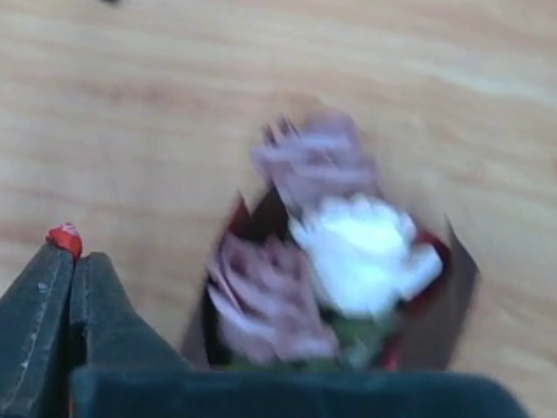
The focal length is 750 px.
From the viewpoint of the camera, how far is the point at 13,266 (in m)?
0.327

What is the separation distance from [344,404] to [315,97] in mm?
315

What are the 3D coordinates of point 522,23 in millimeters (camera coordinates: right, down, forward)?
(103, -82, 355)

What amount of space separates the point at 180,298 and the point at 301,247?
3.30 inches

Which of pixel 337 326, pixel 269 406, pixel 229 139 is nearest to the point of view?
pixel 269 406

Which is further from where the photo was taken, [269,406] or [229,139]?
[229,139]

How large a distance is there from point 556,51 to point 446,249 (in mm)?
127

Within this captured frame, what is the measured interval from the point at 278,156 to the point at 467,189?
96 millimetres

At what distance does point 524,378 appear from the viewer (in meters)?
0.334

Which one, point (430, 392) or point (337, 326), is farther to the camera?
point (337, 326)

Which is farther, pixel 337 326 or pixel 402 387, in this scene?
pixel 337 326

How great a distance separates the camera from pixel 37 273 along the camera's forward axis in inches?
4.62

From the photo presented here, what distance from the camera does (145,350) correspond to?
0.091 metres

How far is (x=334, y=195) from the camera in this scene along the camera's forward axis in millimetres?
281

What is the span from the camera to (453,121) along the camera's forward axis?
347mm

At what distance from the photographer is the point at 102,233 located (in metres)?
0.331

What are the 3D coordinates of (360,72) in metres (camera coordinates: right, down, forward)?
(0.034, -0.061, 0.348)

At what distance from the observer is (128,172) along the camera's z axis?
13.23 inches

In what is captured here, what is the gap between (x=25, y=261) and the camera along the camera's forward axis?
0.327m

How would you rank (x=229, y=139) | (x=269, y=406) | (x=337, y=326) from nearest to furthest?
(x=269, y=406) → (x=337, y=326) → (x=229, y=139)

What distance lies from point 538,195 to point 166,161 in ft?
0.514

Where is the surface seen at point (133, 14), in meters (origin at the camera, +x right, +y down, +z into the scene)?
(-0.068, -0.092, 0.346)

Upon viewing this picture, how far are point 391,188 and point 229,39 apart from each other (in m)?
0.098
